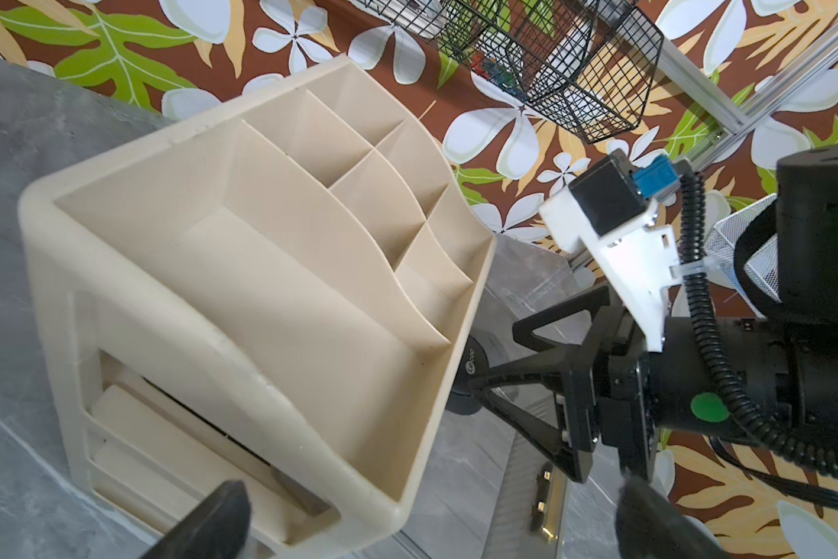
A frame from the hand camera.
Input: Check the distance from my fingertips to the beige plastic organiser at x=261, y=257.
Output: 15.4 cm
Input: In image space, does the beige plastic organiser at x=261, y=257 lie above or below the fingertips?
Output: above
